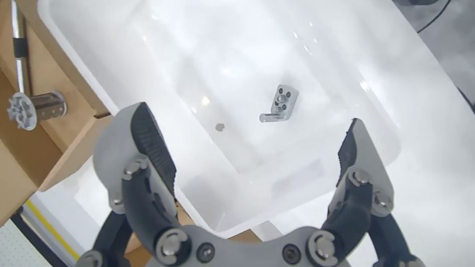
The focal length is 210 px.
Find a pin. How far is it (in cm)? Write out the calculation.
Location: (281, 103)
Edges: (271, 122), (293, 87)
Size in the image = √((293 - 271)² + (122 - 87)²) = 41 px
Physical size ≈ 4.6 cm
Distance = focal length × physical size / size in the image = 210 × 4.6 / 41 = 23.6 cm
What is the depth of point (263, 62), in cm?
23.9
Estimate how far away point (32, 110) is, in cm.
28.0
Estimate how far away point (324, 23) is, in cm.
21.5
